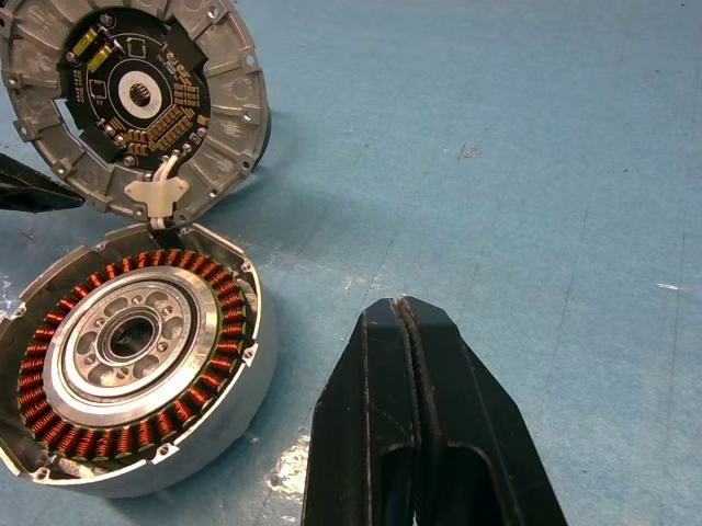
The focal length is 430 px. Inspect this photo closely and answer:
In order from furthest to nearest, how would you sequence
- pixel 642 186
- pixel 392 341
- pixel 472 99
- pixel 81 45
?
1. pixel 472 99
2. pixel 642 186
3. pixel 81 45
4. pixel 392 341

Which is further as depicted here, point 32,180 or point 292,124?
point 292,124

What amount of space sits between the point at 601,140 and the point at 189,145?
19.2cm

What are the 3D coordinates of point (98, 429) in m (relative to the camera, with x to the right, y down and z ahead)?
(-0.075, 0.050, 0.129)

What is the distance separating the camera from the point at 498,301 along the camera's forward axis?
0.555ft

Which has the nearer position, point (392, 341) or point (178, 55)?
point (392, 341)

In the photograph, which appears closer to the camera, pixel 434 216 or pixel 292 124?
pixel 434 216

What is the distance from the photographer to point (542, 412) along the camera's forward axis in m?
0.145

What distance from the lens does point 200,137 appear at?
6.54 inches

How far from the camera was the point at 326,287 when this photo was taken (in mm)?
182

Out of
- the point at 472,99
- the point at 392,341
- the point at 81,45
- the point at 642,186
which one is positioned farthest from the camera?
the point at 472,99

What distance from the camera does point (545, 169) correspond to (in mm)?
204

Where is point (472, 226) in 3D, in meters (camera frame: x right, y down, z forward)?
(0.056, -0.016, 0.191)

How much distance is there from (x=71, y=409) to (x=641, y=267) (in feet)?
0.689

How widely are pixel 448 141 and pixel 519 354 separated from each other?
116 millimetres

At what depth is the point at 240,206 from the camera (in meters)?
0.214

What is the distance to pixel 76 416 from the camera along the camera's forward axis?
0.131m

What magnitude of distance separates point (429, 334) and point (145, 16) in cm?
15.0

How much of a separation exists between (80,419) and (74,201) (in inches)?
4.14

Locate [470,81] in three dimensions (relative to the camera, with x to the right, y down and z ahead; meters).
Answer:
(0.071, -0.105, 0.247)

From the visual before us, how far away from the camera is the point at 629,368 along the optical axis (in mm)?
150

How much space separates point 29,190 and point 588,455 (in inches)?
9.17

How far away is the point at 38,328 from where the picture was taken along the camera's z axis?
0.501 ft
